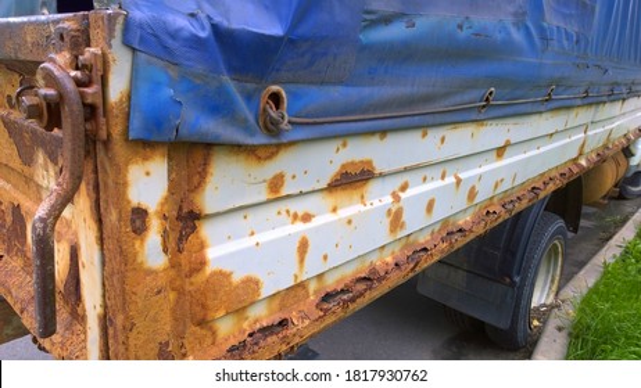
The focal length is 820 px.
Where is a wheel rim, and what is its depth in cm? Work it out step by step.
Pixel: (548, 275)
Edge pixels: (539, 305), (558, 240)
Size in pixels = √((558 - 539)² + (305 - 240)²) = 68 px
Physical size ≈ 38.4 cm
Depth = focal length × physical size / size in pixels = 820 × 38.4 / 68 = 463.1 cm
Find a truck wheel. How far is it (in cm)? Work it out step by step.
Pixel: (534, 280)
Edge pixels: (508, 348), (559, 218)
Size in pixels = √((559 - 508)² + (348 - 218)²) = 140 px
Physical size ≈ 71.0 cm
Depth = focal length × physical size / size in pixels = 820 × 71.0 / 140 = 415.9 cm
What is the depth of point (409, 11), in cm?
222.0
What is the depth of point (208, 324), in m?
1.945
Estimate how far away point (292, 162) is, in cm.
201.3
